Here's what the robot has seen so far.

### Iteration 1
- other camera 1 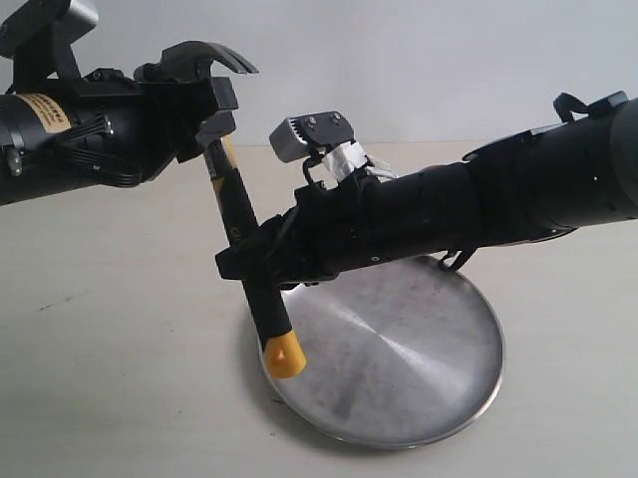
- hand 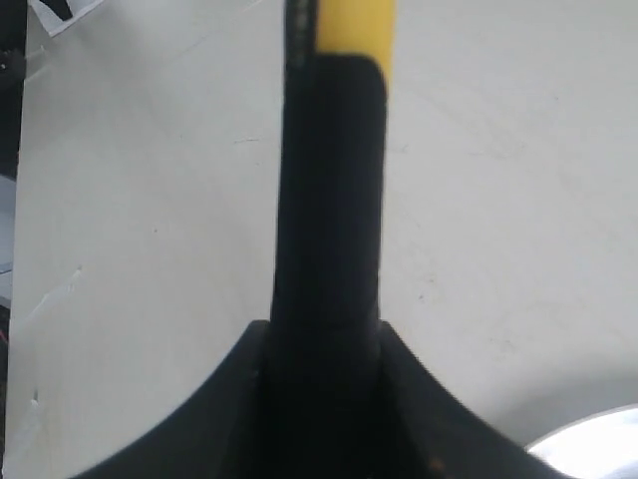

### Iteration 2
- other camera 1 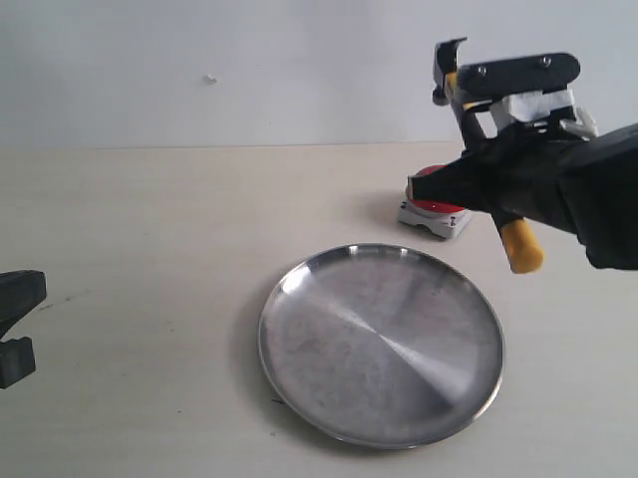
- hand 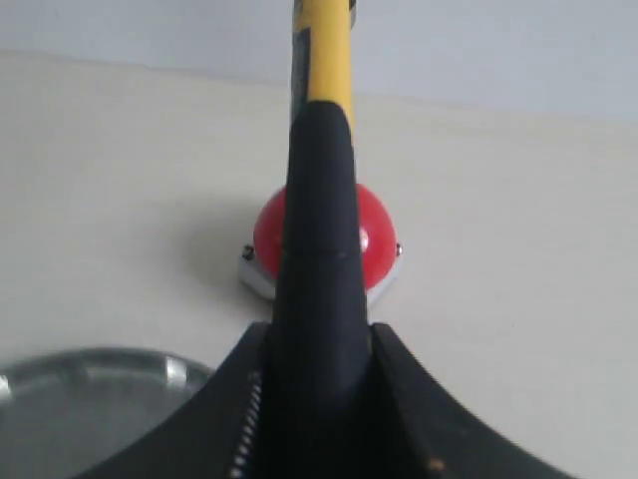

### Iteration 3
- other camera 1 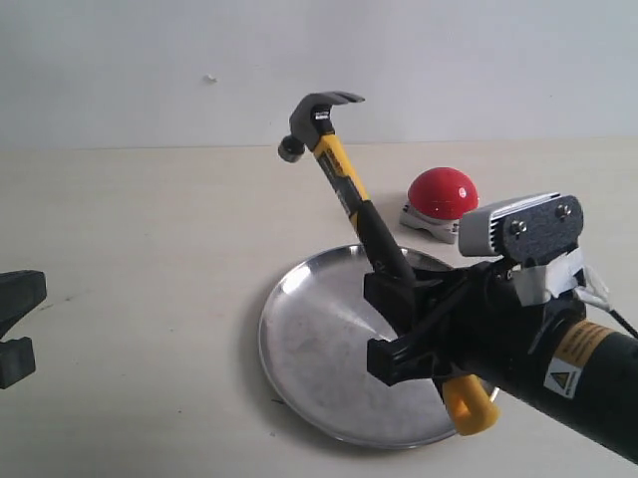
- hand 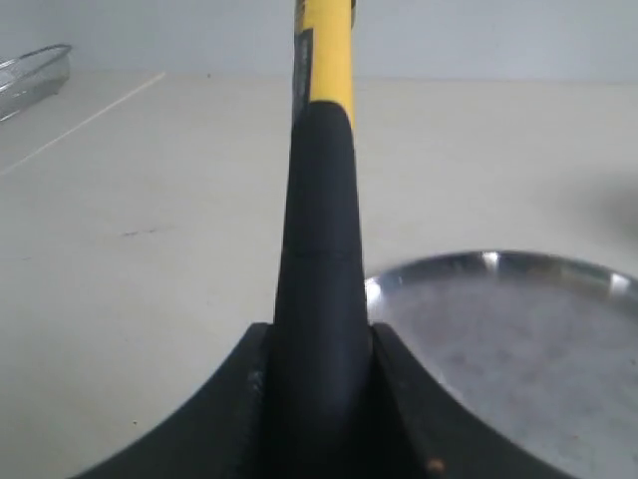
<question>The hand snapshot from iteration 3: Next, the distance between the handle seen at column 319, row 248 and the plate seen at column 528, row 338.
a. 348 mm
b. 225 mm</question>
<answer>b</answer>
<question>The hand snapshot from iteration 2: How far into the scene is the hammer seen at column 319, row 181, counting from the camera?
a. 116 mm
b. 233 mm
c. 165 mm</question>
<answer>a</answer>
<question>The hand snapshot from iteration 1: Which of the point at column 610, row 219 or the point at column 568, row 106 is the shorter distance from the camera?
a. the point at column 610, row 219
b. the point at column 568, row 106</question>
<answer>a</answer>
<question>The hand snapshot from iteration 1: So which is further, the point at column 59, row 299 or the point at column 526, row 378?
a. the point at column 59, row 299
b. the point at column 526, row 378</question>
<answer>a</answer>
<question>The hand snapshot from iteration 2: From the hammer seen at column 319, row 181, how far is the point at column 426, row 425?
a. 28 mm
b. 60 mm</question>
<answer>b</answer>
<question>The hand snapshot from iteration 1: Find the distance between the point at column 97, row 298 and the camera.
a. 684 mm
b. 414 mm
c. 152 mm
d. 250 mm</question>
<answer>b</answer>
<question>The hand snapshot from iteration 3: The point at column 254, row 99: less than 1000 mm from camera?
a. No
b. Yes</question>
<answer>b</answer>
